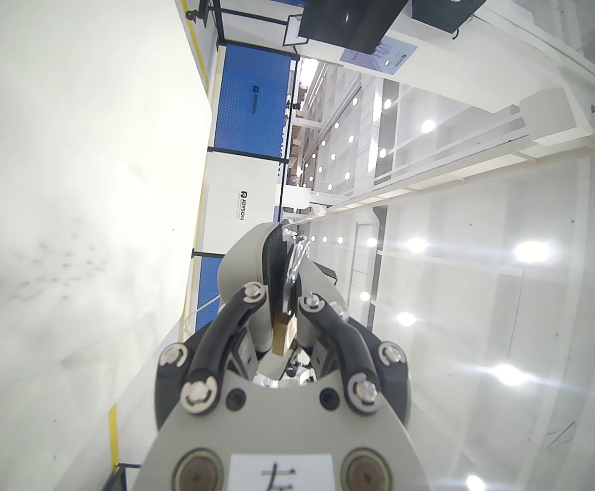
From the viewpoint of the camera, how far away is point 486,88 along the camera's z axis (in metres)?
2.841

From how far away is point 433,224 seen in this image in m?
4.514

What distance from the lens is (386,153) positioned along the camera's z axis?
5159 mm

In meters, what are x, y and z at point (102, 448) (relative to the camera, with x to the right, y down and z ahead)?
(-1.212, 1.313, 1.286)

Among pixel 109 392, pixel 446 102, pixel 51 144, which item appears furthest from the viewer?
pixel 446 102

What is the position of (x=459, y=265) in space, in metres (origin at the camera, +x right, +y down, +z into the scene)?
(3.148, 0.368, 4.015)

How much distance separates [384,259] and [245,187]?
404.4 centimetres

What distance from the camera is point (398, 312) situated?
4960mm

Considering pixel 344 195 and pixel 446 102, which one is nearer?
pixel 446 102

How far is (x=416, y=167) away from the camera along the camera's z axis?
4516mm

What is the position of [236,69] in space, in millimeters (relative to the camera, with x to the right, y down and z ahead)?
(-678, -2266, 2782)

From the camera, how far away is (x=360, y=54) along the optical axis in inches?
108.17

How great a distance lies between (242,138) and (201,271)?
185.3 cm

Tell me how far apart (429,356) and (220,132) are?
5.393m

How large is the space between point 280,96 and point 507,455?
21.530ft

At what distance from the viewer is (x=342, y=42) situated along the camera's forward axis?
215.2 cm

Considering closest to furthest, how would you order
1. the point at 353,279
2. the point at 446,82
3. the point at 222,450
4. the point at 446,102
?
1. the point at 222,450
2. the point at 446,82
3. the point at 446,102
4. the point at 353,279

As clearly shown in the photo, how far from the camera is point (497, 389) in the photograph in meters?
3.409

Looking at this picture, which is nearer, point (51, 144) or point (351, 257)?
point (51, 144)

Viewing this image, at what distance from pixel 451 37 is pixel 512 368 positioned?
4871 mm

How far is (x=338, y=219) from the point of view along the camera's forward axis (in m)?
7.040

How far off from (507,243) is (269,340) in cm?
493.6

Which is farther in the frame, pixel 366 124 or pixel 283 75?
pixel 366 124
